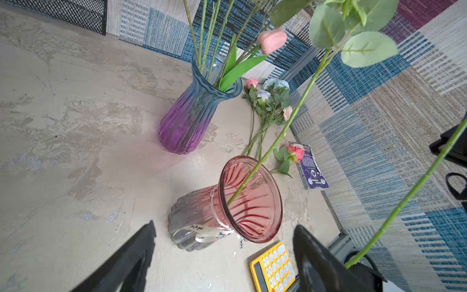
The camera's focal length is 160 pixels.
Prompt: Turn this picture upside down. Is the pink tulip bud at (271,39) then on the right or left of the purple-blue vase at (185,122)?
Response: left

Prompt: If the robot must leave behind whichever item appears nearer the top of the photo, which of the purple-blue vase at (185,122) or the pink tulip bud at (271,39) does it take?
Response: the purple-blue vase

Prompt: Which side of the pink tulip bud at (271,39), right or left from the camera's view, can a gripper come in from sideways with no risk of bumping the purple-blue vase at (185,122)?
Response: right

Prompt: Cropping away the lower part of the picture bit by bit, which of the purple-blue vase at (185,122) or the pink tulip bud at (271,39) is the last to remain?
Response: the pink tulip bud

